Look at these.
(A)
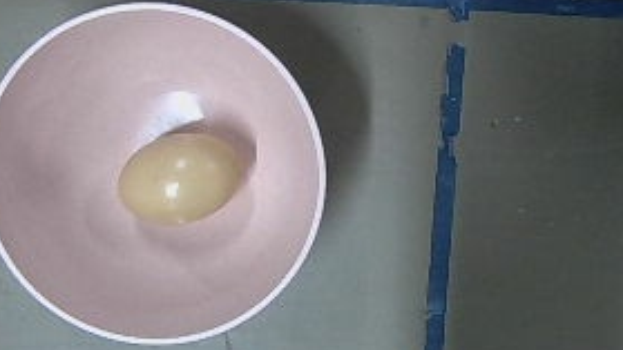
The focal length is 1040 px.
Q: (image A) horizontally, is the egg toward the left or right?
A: left
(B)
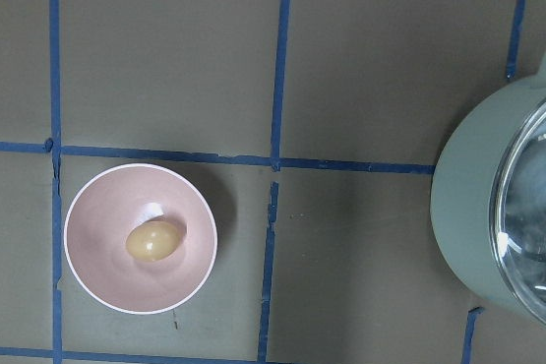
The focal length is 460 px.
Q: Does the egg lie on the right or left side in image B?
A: left
